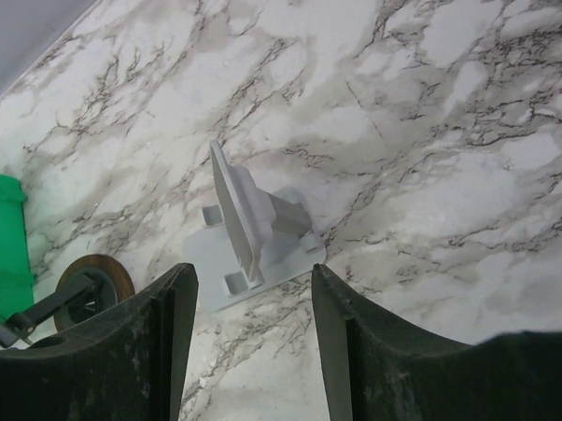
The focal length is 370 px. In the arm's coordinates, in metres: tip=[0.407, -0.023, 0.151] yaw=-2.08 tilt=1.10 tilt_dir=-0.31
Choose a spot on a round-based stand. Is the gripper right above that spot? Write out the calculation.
Round-based stand: at (115, 288)
Going straight down, the gripper lands at: (323, 284)
Error right in the image ~ -0.184 m
Error up in the image ~ 0.000 m
Image right, in the arm's axes = (cos(yaw), sin(yaw)) = (cos(-2.08), sin(-2.08)) = (-0.487, -0.873)
Image up, in the arm's axes = (-sin(yaw), cos(yaw)) = (0.873, -0.487)
Move = error right * image right + error up * image up = -0.184 * (-0.487, -0.873) + 0.000 * (0.873, -0.487) = (0.090, 0.161) m
Goal = tip + move = (0.407, -0.023) + (0.090, 0.161) = (0.497, 0.138) m
Length of the move = sqrt(0.090**2 + 0.161**2) = 0.184 m
Lined up (within 0.02 m)? 0.184 >= 0.02, so no
